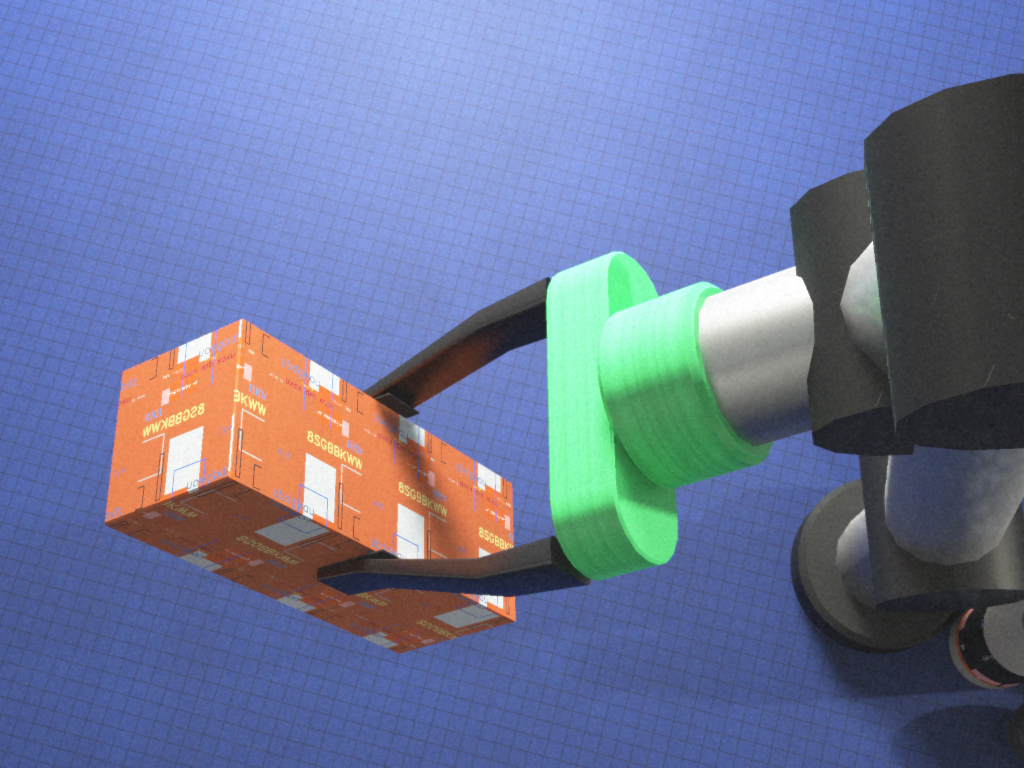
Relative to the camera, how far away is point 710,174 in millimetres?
1026

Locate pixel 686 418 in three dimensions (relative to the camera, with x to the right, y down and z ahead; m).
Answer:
(0.064, 0.013, 0.569)

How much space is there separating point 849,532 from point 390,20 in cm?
46.4

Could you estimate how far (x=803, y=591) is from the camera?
0.922 metres

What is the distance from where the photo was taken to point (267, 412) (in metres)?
0.625

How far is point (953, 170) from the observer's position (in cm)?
41.9

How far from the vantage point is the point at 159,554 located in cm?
95.2

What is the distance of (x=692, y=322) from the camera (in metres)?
0.573

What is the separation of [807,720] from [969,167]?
1.883 ft

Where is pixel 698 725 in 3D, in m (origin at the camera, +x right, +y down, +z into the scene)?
(0.111, 0.204, 0.925)

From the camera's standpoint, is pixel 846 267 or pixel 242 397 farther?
pixel 242 397

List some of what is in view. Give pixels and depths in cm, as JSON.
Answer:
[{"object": "box", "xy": [300, 486], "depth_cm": 62.8}]

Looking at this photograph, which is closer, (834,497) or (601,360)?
(601,360)

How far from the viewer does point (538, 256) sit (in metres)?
1.009

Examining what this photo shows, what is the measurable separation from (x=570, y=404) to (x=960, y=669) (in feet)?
1.445

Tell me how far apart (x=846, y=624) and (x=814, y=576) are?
0.108 ft

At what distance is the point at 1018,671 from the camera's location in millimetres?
857
